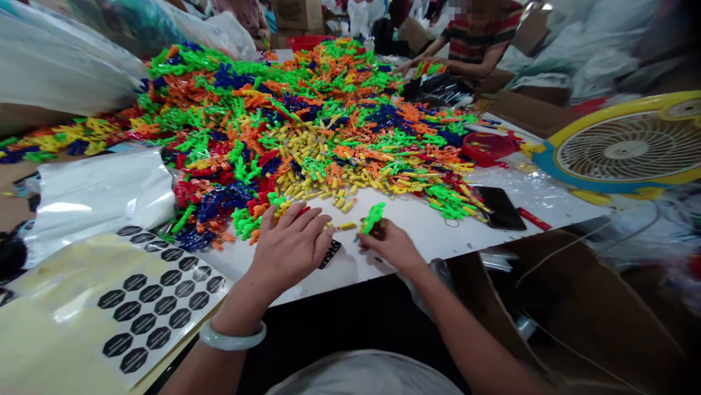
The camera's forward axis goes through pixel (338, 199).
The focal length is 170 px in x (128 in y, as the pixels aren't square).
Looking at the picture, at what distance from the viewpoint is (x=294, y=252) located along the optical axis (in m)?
0.207

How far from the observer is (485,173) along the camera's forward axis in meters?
0.493

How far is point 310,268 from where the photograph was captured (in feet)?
0.669

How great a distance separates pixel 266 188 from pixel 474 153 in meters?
0.621

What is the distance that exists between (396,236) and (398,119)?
0.525 meters

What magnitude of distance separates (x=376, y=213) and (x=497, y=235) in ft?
1.036

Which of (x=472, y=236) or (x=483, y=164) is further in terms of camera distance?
(x=483, y=164)

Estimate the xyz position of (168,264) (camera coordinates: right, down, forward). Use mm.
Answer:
(-309, 158, 315)

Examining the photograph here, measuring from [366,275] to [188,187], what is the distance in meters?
0.454

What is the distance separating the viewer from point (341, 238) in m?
0.375

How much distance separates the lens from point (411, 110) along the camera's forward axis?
0.590 m

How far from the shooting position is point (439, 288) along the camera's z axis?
241 millimetres

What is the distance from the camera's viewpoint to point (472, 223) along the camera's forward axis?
407 mm

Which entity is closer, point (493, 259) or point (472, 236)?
point (472, 236)

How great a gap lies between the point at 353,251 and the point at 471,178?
426 millimetres

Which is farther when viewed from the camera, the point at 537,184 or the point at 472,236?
the point at 537,184

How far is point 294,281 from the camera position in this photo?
0.193 meters

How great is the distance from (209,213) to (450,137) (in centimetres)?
73.4

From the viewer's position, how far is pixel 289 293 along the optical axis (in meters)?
0.301

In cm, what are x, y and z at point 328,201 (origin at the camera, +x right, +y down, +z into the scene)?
(-2.4, 0.9, 44.3)

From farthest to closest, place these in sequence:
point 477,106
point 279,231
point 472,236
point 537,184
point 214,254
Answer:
1. point 477,106
2. point 537,184
3. point 472,236
4. point 214,254
5. point 279,231

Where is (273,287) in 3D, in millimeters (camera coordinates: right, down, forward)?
(-69, 125, 184)

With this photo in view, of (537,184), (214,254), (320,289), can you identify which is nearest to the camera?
(320,289)
